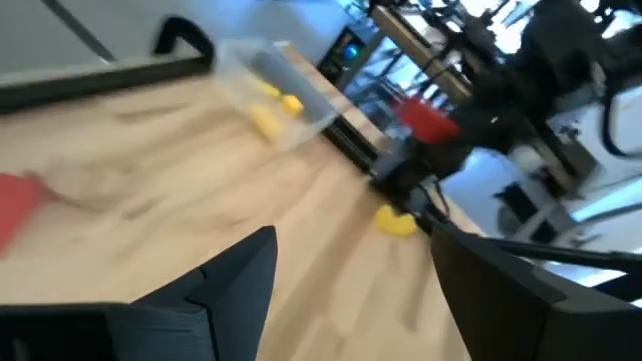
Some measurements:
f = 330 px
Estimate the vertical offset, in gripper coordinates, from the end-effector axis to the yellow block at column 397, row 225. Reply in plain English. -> It's 7.6 in down.
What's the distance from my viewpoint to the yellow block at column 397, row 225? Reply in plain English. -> 21.3 in or so.
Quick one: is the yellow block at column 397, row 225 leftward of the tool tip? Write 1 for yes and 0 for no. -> 0
